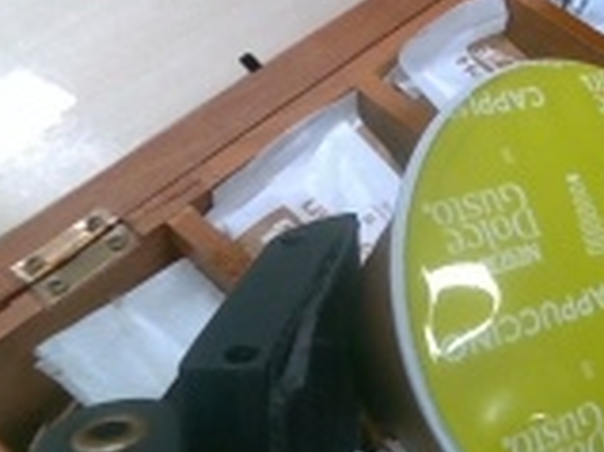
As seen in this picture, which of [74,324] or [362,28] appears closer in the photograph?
[74,324]

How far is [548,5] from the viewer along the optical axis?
0.817 ft

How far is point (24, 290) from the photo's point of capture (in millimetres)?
202

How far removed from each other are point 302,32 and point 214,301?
5.58 inches

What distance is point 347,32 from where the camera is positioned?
24.9cm

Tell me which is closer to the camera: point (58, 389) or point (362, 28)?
point (58, 389)

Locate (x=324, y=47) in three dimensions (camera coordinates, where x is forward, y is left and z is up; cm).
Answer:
(24.6, -0.7, 5.2)

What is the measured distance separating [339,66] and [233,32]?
0.288 feet

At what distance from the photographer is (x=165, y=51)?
1.021ft

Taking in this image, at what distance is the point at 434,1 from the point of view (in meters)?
0.25

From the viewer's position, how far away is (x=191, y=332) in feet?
0.66

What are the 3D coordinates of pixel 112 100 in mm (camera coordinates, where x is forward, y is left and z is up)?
(297, 61, 42)

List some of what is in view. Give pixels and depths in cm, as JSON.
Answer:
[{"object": "capsule", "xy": [586, 309], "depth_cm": 8.7}]

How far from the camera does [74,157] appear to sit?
28.2 cm

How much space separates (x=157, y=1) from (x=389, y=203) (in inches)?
5.85

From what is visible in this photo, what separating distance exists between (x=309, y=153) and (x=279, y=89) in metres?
0.02

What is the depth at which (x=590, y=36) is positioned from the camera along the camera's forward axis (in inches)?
9.50
